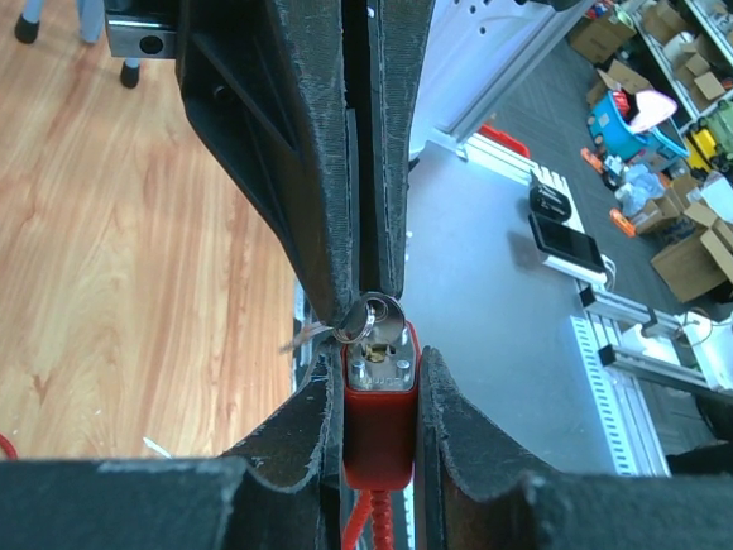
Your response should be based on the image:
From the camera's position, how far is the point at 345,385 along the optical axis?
116mm

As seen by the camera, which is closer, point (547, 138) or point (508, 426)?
point (508, 426)

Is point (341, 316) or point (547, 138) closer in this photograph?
point (341, 316)

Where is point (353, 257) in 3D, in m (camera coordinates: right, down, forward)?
(-0.003, -0.004, 0.124)

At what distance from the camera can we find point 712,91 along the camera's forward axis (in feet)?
12.929

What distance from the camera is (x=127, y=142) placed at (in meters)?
0.583

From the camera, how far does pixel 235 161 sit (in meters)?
0.146

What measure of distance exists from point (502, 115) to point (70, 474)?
3.342 meters

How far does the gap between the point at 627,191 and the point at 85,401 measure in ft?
11.518

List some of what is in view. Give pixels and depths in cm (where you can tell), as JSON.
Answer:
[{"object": "key", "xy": [373, 319], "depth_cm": 12.4}, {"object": "red cable lock", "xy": [381, 422]}]

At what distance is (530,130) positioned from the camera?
3.259 metres

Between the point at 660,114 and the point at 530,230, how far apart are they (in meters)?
3.377

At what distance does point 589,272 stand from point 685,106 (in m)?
4.000

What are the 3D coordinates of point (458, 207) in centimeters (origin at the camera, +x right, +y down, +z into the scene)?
(14.2, -10.3, 84.1)

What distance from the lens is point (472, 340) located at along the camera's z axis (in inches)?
27.26

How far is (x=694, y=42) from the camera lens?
13.843ft

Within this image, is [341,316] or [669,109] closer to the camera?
[341,316]

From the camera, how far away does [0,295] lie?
17.21 inches
